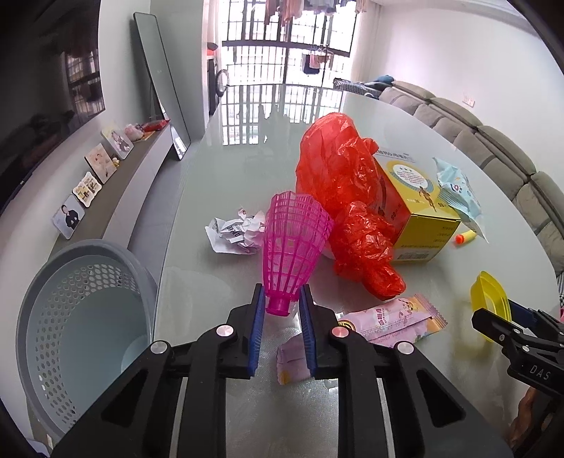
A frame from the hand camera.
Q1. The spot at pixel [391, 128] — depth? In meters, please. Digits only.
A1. 0.52

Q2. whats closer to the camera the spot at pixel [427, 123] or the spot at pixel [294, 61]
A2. spot at pixel [427, 123]

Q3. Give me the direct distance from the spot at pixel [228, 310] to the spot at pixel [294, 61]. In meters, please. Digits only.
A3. 4.13

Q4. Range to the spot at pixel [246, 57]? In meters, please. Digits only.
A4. 2.73

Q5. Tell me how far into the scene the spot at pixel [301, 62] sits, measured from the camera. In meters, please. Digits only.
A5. 2.71

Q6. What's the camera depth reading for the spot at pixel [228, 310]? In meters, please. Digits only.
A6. 0.15

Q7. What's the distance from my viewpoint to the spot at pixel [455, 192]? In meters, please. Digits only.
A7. 0.15

